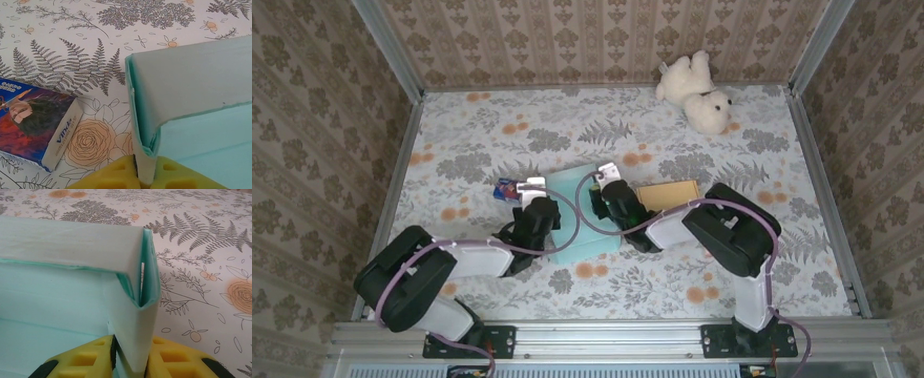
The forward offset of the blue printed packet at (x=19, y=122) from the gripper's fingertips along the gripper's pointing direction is 4.9 cm.
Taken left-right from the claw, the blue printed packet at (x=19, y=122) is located 8.5 cm left.
